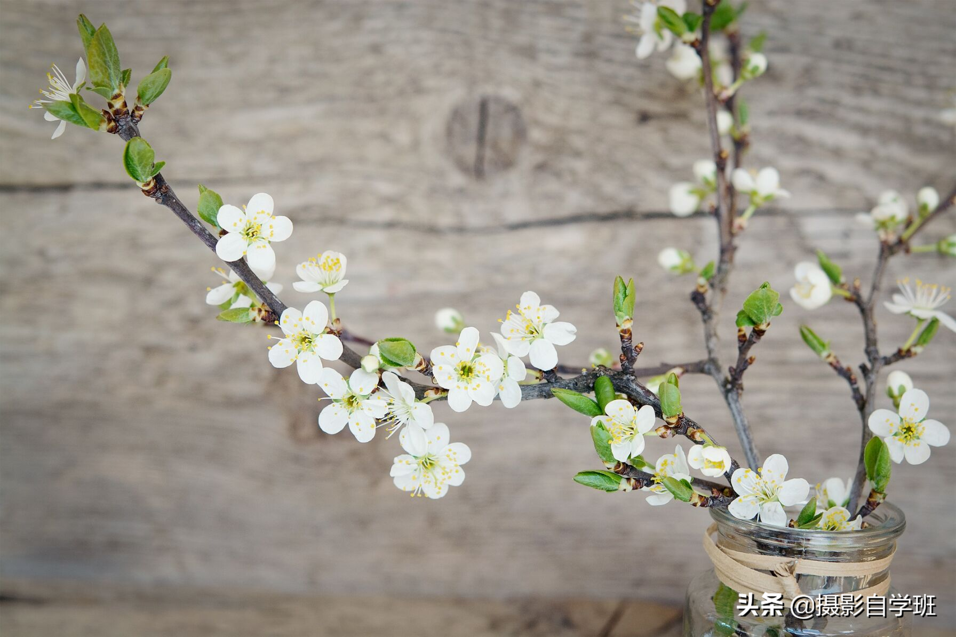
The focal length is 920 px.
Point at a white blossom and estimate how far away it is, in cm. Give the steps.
Pixel: (305, 341)
Endpoints: (302, 380), (312, 301)
Span in pixels = sqrt((312 - 302)^2 + (380 - 301)^2) = 80 px
Actual span: about 2.2 cm
Distance = focal length * actual span / span in pixels = 920 * 2.2 / 80 = 25.3 cm
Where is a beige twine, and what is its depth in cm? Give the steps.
Pixel: (786, 570)
Endpoints: (713, 564), (889, 580)
Span in pixels = sqrt((889 - 713)^2 + (580 - 564)^2) = 177 px
Actual span: about 5.3 cm
Distance = focal length * actual span / span in pixels = 920 * 5.3 / 177 = 27.5 cm
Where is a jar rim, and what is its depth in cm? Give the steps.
Pixel: (877, 529)
Endpoints: (710, 516), (905, 527)
Span in pixels = sqrt((905 - 710)^2 + (527 - 516)^2) = 195 px
Actual span: about 6.0 cm
Distance = focal length * actual span / span in pixels = 920 * 6.0 / 195 = 28.3 cm
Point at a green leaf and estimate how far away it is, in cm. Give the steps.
Pixel: (103, 60)
Endpoints: (101, 25), (107, 97)
Span in pixels = sqrt((107 - 101)^2 + (97 - 25)^2) = 72 px
Actual span: about 1.9 cm
Distance = focal length * actual span / span in pixels = 920 * 1.9 / 72 = 24.3 cm
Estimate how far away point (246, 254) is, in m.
0.262
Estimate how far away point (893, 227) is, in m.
0.345
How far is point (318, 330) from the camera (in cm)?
26.3
